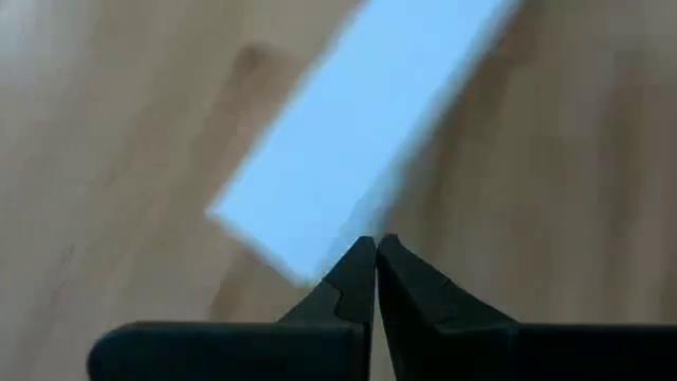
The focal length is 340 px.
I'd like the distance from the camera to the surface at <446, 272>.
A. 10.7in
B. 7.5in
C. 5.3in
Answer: B
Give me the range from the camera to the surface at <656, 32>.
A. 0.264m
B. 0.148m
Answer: A
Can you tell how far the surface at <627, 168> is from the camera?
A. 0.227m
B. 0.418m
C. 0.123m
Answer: A
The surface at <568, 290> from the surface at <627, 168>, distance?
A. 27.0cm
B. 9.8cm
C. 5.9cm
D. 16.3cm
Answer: B
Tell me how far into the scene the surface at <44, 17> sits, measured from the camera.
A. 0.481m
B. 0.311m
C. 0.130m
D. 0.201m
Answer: D
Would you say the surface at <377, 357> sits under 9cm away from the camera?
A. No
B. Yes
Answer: A
